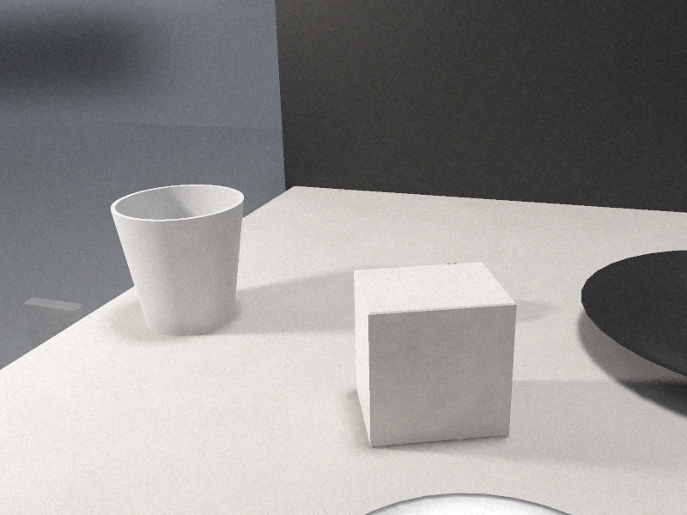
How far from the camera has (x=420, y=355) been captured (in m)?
0.38

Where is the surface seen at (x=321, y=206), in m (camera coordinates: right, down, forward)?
(-0.024, -0.056, 0.818)

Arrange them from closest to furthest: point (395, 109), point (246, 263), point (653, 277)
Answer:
point (653, 277) → point (246, 263) → point (395, 109)

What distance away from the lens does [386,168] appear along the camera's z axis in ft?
2.81

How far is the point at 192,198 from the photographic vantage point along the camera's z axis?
566 mm

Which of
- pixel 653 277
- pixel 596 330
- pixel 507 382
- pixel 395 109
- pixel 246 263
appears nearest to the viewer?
pixel 507 382

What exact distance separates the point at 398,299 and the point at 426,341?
2.5 centimetres

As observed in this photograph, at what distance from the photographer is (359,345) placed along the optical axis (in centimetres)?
41.6

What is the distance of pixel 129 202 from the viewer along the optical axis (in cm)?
54.0

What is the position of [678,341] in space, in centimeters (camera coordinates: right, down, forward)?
(21.9, 5.5, 48.7)

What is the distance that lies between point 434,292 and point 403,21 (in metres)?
0.49

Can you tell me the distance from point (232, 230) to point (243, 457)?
0.18 metres

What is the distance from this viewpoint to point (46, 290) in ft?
8.36

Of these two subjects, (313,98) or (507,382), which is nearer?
(507,382)

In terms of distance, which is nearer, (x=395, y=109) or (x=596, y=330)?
(x=596, y=330)

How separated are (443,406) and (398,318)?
57 millimetres

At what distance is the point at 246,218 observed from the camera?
2.572 feet

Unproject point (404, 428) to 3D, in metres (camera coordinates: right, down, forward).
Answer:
(0.032, 0.089, 0.390)

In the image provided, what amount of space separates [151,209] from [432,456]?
0.29 m

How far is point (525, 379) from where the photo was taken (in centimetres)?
45.4

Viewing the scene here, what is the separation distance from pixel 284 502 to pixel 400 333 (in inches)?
3.85

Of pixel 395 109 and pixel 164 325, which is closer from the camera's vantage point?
pixel 164 325

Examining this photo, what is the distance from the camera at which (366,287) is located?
39.7 centimetres
